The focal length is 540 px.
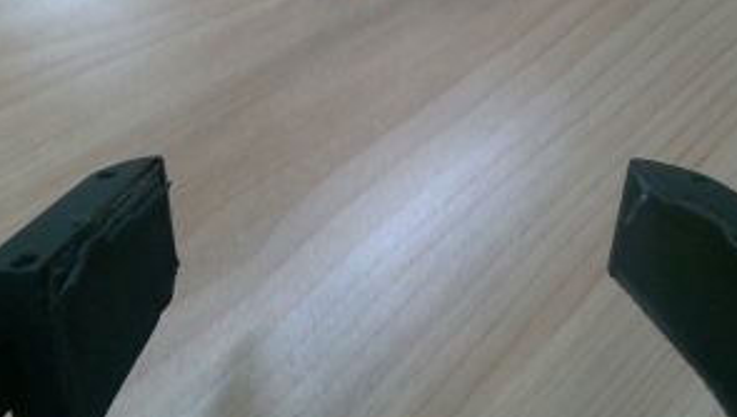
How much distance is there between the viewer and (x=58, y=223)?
7.0cm

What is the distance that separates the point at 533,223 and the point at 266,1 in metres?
0.126

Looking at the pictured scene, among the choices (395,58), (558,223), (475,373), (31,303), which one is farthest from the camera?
(395,58)

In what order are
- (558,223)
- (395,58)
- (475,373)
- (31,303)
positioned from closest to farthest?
(31,303)
(475,373)
(558,223)
(395,58)

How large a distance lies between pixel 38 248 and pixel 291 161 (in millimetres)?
108

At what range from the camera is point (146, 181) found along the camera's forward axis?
84mm

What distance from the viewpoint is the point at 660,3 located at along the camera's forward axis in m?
0.214

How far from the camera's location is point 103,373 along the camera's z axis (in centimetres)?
7.2

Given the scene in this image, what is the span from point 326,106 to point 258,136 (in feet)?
0.081

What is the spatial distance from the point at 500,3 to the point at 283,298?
0.141 meters

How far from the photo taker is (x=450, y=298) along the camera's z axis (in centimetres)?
15.3

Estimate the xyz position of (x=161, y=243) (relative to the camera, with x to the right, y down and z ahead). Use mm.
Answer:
(-34, 6, 89)

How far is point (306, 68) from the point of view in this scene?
0.613ft

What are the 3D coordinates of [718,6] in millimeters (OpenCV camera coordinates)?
(140, -81, 216)

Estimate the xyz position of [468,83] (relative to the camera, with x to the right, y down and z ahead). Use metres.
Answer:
(0.035, -0.044, 0.188)

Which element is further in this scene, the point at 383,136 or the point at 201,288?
the point at 383,136

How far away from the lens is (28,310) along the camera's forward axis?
0.202 ft

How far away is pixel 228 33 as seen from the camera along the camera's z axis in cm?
19.2

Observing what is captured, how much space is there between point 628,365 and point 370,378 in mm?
69

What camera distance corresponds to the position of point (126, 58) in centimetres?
18.4

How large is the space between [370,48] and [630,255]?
0.421ft

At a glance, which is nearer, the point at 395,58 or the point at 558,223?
the point at 558,223

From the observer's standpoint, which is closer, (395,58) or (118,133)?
(118,133)
